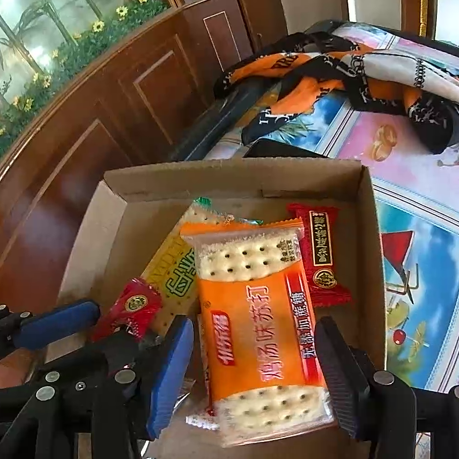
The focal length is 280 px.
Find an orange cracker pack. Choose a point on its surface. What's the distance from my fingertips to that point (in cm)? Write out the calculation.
Where the fingertips would meet: pixel (254, 325), depth: about 12.9 cm
Orange cracker pack: pixel (268, 386), depth: about 12.2 cm
Forward = object depth - fingertip depth = 12.2 - 12.9 = -0.7 cm
Right of the fingertips: about 0.7 cm
Down from the fingertips: about 2.9 cm
Straight-line distance = sqrt(forward^2 + right^2 + down^2) = sqrt((-0.7)^2 + 0.7^2 + 2.9^2) = 3.1 cm
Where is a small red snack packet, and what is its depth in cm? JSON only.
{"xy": [316, 247], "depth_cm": 16.3}
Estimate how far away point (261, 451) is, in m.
0.13
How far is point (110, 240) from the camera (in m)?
0.22
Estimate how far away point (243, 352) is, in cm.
12.6
